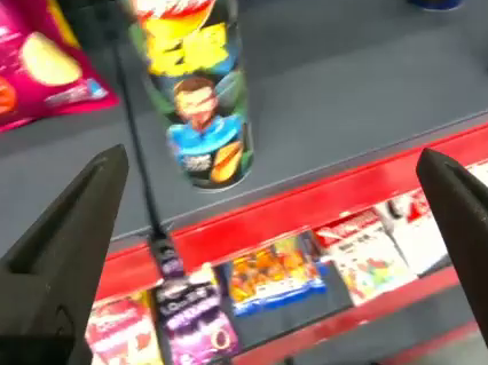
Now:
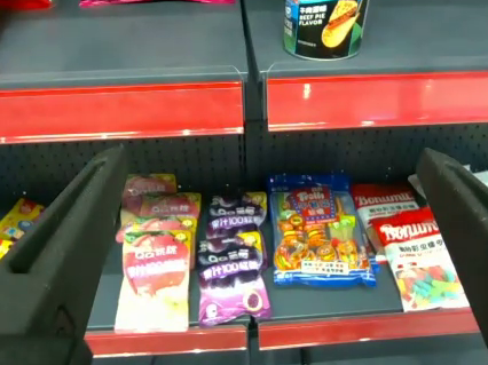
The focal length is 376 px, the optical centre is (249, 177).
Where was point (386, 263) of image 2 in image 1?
[331, 263]
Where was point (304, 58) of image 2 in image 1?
[201, 190]
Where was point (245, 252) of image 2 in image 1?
[202, 290]
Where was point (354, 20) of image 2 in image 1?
[239, 153]
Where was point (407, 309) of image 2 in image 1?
[357, 302]
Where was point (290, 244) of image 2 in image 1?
[241, 272]
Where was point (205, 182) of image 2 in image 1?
hidden
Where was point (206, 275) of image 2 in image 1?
[171, 325]
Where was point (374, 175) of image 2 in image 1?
hidden
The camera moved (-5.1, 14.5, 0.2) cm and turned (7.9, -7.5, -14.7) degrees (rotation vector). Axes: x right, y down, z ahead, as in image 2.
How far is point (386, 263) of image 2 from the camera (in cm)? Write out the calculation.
Match in image 1: (331, 263)
Lens distortion: small
Corrected for the turn = (331, 263) rotated by (-7.9, 7.5, 14.7) degrees = (355, 350)
Shift in y = 350 − 263 = 87 px
Pixels from centre = 350 − 177 = 173 px
Depth = (focal length × move down − pixels from centre × move ahead) / shift = (376 × 14.5 − 173 × 0.2) / 87 = (5452 − 34.6) / 87 = 5417.4 / 87 = 62.3 cm
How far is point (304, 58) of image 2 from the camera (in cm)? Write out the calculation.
Match in image 1: (201, 190)
Lens distortion: small
Corrected for the turn = (201, 190) rotated by (-7.9, 7.5, 14.7) degrees = (241, 235)
Shift in y = 235 − 58 = 177 px
Pixels from centre = 235 − 177 = 58 px
Depth = (focal length × move down − pixels from centre × move ahead) / shift = (376 × 14.5 − 58 × 0.2) / 177 = (5452 − 11.6) / 177 = 5440.4 / 177 = 30.7 cm
